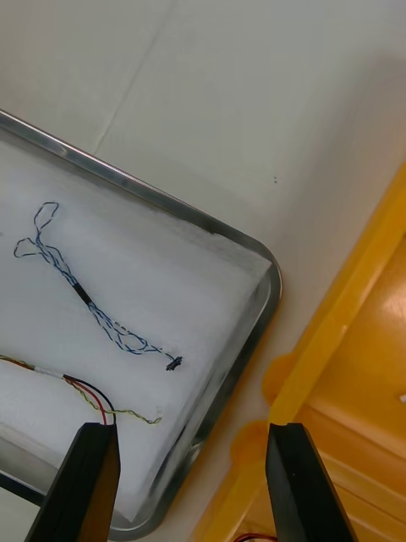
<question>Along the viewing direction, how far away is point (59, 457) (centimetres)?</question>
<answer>28.0</answer>
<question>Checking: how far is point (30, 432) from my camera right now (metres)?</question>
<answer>0.280</answer>
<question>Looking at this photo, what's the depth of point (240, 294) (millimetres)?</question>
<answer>268</answer>
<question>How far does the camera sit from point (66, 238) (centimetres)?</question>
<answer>27.1</answer>
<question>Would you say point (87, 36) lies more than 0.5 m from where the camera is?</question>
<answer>no</answer>
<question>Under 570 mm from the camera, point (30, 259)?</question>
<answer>yes</answer>
